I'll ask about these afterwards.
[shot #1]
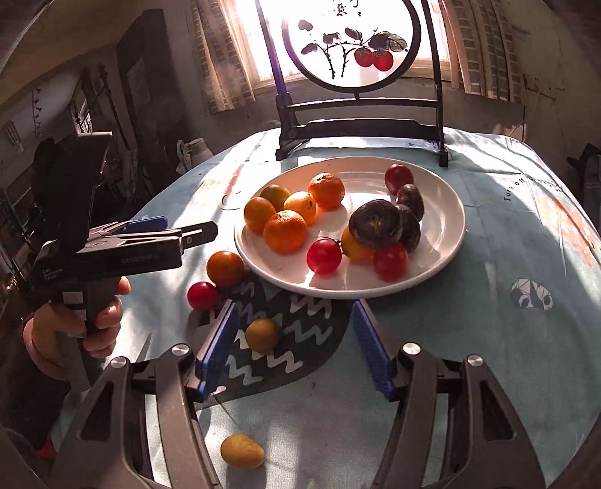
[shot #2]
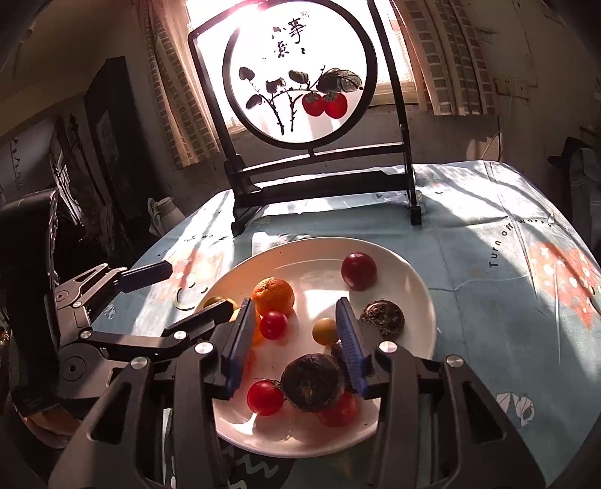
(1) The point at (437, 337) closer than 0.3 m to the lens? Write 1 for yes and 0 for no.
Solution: 1
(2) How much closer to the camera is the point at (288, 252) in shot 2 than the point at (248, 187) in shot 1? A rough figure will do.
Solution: 0.09 m
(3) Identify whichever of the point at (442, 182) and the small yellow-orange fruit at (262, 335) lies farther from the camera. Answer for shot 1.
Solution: the point at (442, 182)
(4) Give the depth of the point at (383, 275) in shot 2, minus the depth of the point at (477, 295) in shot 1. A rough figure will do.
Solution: 0.09 m
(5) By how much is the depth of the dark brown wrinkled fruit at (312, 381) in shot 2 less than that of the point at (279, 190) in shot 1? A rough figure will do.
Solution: 0.15 m
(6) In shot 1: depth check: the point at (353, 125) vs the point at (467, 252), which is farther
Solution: the point at (353, 125)
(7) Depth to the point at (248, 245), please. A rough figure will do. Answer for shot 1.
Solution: 0.24 m
